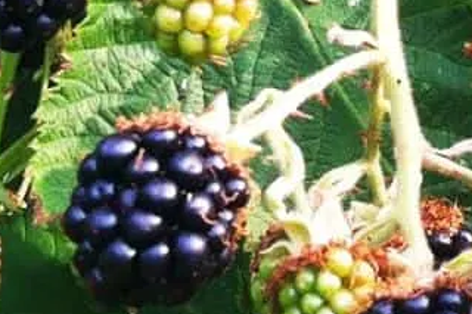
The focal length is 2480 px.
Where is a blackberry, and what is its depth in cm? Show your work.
Position in the image: (155, 213)
Opposite edges: (105, 304), (198, 131)
Size in the image = √((198 - 105)² + (304 - 131)²) = 196 px
True size ≈ 2.0 cm
Depth = focal length × true size / size in the image = 2480 × 2.0 / 196 = 25.3 cm
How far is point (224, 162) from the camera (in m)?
0.25
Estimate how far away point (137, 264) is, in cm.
24.4
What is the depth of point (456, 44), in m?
0.29
